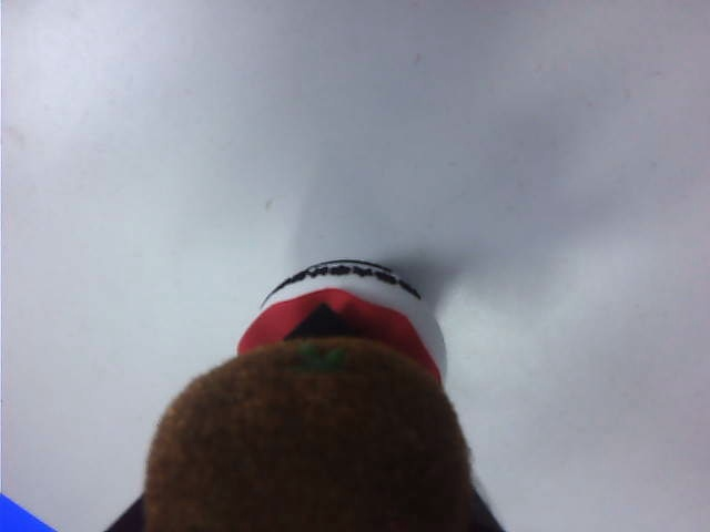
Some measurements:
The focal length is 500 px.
| depth of the point at (576, 284) | 155 millimetres |
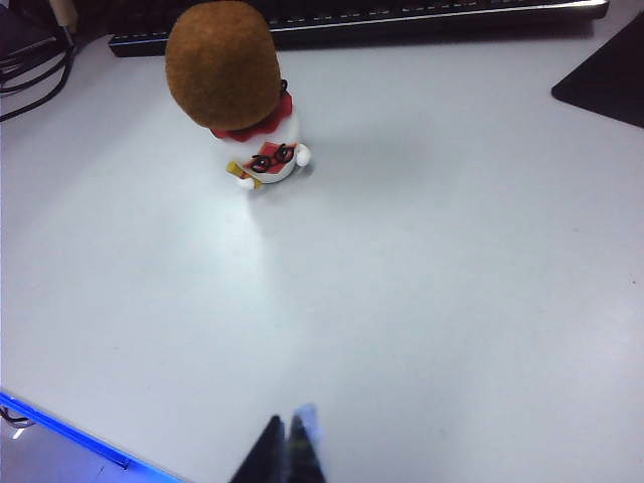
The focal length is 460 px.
| depth of the point at (240, 386) | 206 millimetres |
